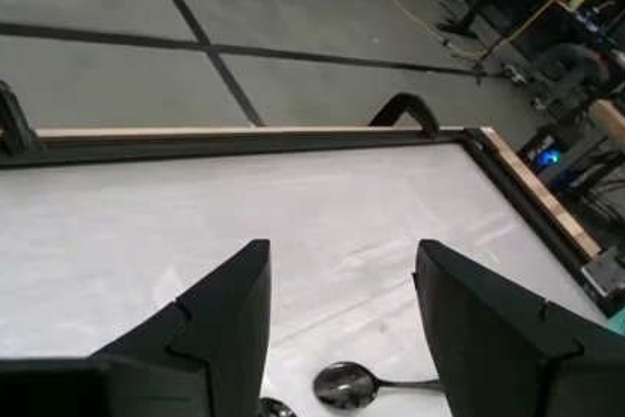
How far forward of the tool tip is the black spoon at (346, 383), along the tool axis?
Still 0.221 m.

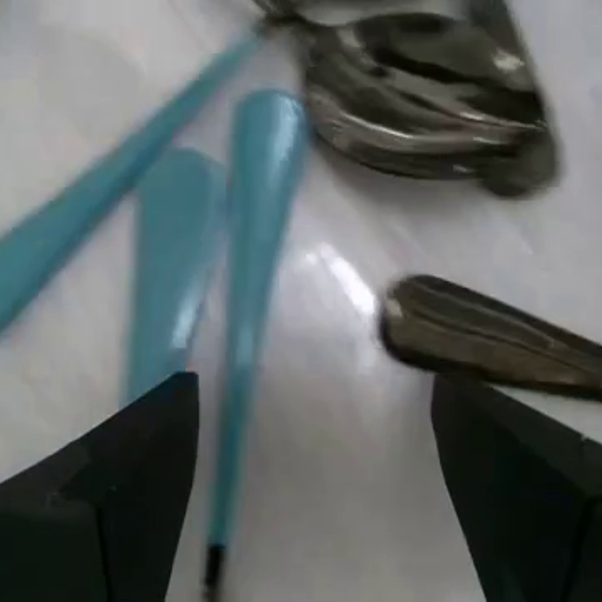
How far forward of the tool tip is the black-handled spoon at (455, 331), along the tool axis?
Still 0.011 m.

